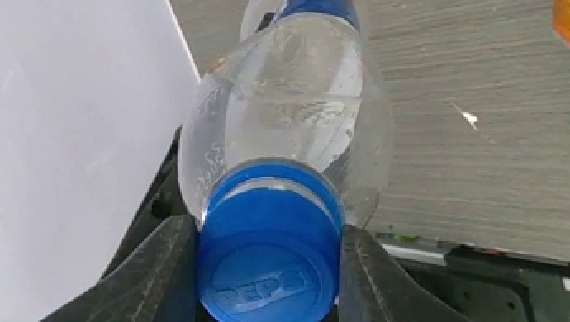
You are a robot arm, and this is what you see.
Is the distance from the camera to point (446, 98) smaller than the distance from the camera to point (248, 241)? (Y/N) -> N
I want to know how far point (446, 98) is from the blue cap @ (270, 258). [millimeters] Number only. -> 348
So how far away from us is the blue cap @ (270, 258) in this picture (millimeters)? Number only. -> 139
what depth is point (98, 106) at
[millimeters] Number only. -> 728
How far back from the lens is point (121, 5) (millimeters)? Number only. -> 738
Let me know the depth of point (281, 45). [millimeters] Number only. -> 196
